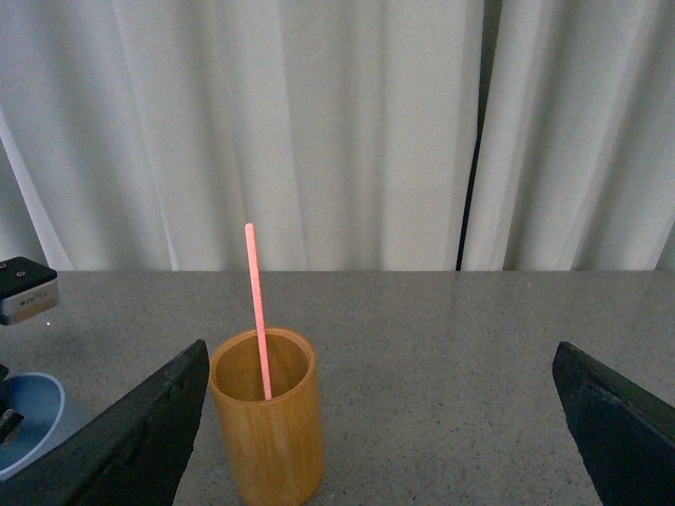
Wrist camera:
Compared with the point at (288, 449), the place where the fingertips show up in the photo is higher.
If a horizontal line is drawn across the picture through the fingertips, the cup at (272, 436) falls below it.
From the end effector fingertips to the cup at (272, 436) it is 22 cm.
